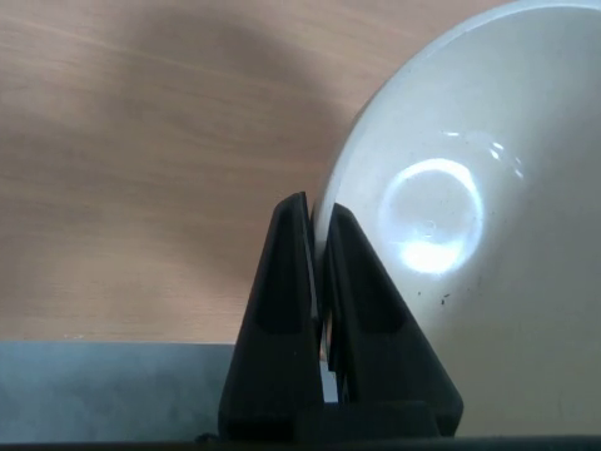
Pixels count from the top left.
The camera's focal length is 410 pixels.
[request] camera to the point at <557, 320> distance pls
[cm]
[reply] 16.8 centimetres
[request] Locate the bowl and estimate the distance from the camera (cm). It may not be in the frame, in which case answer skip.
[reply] <511, 226>, 18.1 centimetres
